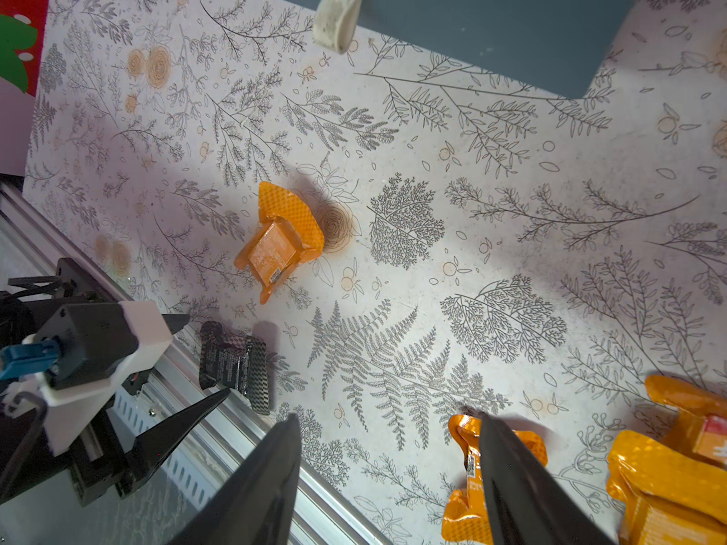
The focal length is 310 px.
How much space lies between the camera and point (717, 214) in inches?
5.60

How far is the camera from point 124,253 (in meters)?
0.379

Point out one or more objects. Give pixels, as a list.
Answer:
- orange cookie [476,493]

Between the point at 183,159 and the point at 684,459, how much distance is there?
42.9 cm

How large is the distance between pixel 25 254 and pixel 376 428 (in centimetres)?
57.7

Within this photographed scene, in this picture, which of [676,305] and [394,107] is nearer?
[676,305]

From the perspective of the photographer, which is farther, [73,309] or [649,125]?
[73,309]

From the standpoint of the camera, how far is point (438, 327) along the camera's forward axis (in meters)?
0.213

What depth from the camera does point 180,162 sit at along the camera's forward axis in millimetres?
326

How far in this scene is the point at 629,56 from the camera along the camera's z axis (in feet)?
0.506

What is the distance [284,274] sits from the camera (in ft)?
0.843

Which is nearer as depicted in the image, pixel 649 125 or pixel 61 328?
pixel 649 125

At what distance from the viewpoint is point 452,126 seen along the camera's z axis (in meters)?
0.200

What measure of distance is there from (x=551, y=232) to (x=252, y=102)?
0.263m

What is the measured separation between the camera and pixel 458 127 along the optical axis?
19.8 cm

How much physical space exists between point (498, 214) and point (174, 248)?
0.320 metres

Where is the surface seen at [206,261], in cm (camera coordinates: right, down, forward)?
(-15.5, -1.0, 31.7)

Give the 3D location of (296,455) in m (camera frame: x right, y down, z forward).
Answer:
(-0.020, 0.053, 0.098)
